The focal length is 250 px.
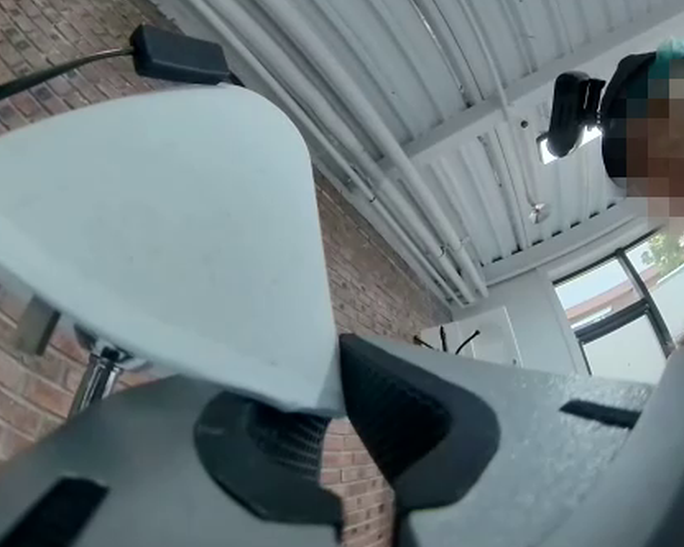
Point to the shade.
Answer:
[134, 239]

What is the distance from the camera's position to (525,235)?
7.604ft

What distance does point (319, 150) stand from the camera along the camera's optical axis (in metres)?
1.373

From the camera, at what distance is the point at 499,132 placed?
4.639 ft

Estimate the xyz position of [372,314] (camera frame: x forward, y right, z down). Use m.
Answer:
(1.330, 0.159, 0.218)

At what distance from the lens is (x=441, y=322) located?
2.357 m

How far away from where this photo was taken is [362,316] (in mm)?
1247

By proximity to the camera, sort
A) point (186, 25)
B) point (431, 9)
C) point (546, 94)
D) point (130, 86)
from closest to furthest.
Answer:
1. point (130, 86)
2. point (186, 25)
3. point (431, 9)
4. point (546, 94)

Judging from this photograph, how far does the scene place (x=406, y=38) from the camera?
3.240 ft

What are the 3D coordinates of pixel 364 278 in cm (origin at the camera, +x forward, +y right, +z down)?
(138.5, 12.2, 2.9)

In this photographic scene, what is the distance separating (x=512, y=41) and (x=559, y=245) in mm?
2158

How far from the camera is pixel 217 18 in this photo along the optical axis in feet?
2.062

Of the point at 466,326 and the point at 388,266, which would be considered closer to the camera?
the point at 466,326

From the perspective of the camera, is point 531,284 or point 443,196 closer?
point 443,196

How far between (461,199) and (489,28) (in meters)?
1.309

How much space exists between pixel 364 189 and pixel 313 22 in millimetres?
1045

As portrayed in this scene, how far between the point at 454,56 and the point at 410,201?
107.2 cm

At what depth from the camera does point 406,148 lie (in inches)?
59.77
